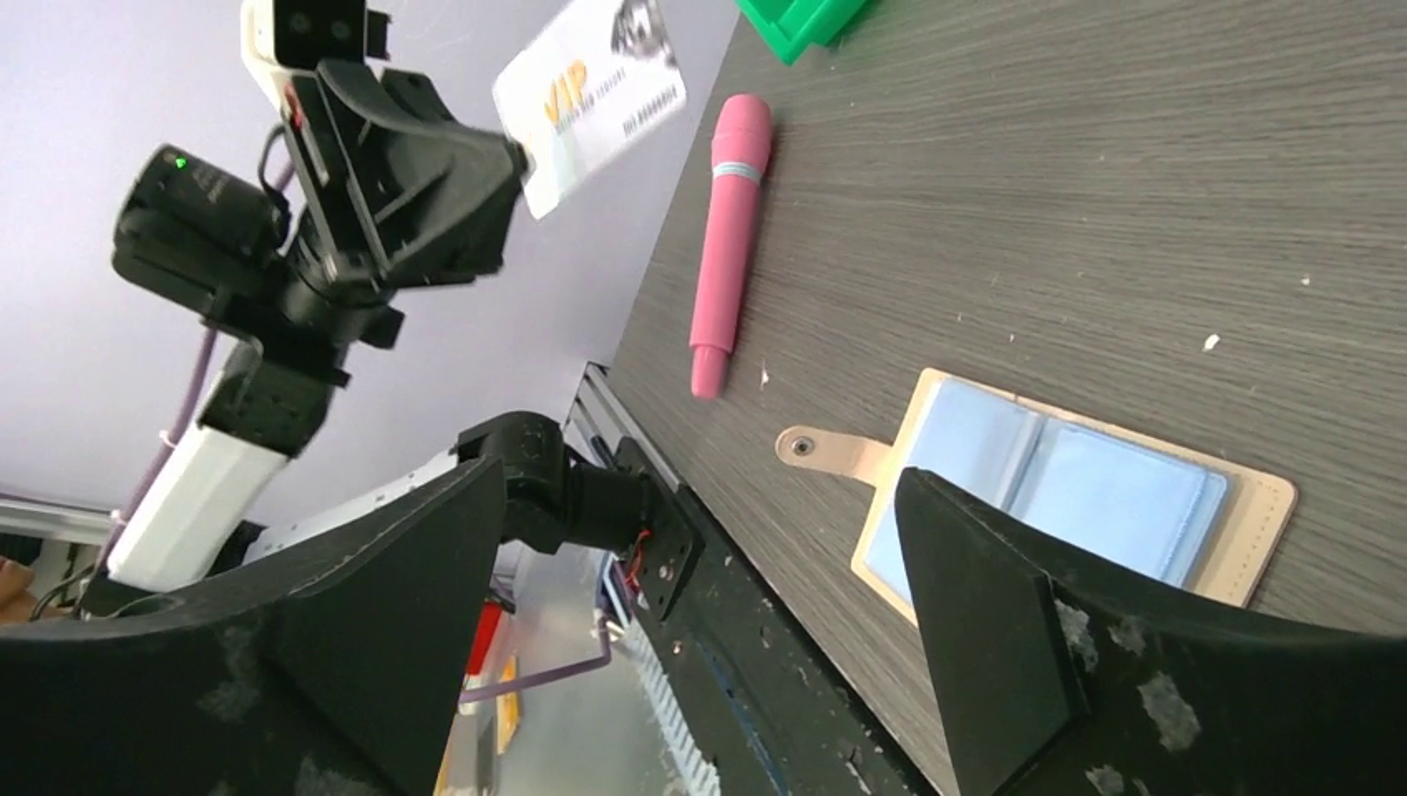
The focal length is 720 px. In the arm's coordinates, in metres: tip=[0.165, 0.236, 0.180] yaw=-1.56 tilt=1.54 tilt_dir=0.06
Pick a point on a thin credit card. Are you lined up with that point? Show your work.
Thin credit card: at (588, 90)
Going straight down, the gripper lands at: (1173, 617)
Gap right in the image ≈ -0.020 m
Gap up in the image ≈ 0.151 m
Image right, in the arm's axes = (cos(yaw), sin(yaw)) = (cos(-1.56), sin(-1.56)) = (0.011, -1.000)
Image up, in the arm's axes = (-sin(yaw), cos(yaw)) = (1.000, 0.011)
Move = gap right × image right + gap up × image up = -0.020 × (0.011, -1.000) + 0.151 × (1.000, 0.011) = (0.151, 0.022) m
New position = tip + move = (0.165, 0.236) + (0.151, 0.022) = (0.316, 0.258) m
Length of the move = √(0.151² + 0.022²) = 0.153 m
Lined up (within 0.02 m)? 0.153 ≥ 0.02, so no
